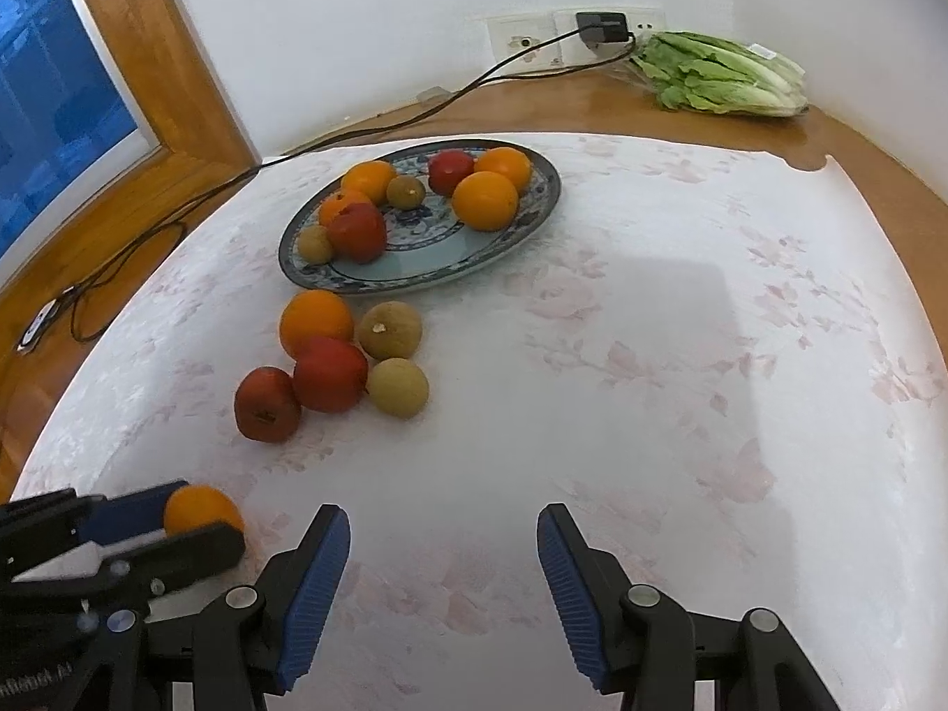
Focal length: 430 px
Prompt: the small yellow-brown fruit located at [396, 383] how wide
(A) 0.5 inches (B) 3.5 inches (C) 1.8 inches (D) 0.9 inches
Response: D

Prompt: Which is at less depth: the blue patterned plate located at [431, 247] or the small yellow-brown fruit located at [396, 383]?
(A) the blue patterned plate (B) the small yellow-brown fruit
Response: B

